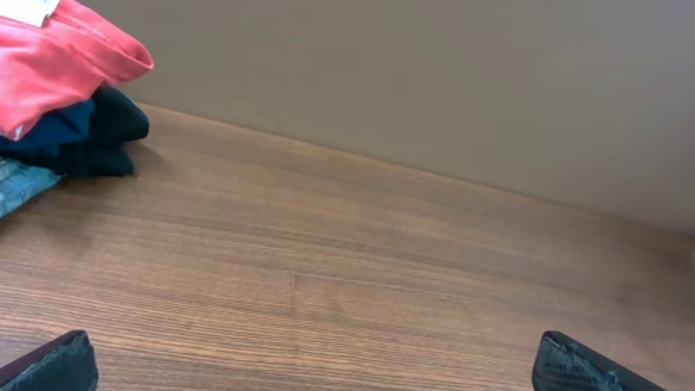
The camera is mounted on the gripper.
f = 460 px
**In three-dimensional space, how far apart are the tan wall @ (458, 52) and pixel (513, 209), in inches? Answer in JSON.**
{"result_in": 9.3}

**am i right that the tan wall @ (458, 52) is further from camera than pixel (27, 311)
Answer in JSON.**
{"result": true}

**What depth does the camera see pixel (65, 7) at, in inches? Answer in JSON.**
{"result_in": 14.0}

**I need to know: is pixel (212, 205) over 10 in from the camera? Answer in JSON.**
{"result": true}

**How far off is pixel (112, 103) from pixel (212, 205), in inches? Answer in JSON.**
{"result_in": 5.3}

